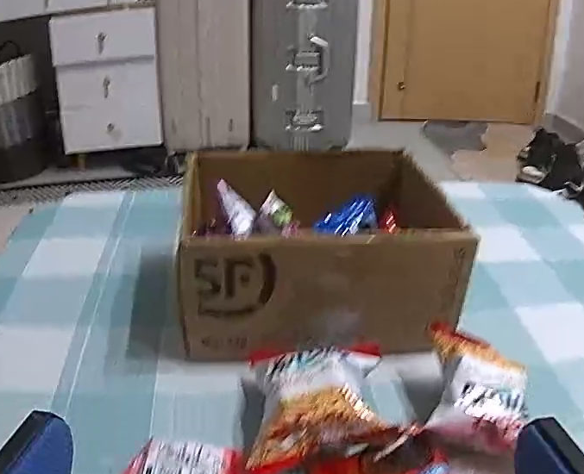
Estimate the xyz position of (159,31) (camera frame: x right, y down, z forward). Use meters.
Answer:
(-0.415, -0.650, 1.547)

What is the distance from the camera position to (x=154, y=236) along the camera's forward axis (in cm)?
54.3

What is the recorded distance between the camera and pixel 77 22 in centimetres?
147.5

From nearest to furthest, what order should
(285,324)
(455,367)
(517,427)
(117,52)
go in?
(517,427), (455,367), (285,324), (117,52)

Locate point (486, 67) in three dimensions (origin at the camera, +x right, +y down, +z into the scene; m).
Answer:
(0.901, -0.796, 2.267)

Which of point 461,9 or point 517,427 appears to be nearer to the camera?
point 517,427

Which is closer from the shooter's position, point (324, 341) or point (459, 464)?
point (459, 464)

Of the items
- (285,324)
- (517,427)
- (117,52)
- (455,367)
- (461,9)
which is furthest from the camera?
(461,9)

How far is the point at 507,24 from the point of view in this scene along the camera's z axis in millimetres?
2174

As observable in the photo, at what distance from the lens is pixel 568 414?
338 mm

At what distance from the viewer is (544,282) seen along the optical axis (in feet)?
1.610

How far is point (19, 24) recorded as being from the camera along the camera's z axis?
1576mm

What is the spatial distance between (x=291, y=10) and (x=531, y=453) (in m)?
1.669

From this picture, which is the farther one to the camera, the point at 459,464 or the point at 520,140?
the point at 520,140

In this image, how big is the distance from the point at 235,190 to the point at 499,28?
219.3 cm

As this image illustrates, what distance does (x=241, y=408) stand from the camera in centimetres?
35.0

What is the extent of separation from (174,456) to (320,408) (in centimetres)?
9.1

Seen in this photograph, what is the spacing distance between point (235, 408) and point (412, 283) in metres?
0.150

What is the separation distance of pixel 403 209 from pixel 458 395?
0.697 ft

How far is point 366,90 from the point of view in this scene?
7.349ft

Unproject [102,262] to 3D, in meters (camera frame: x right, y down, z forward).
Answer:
(-0.186, 0.023, 0.497)

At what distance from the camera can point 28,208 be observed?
60.46 inches

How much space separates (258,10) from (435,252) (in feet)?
4.710
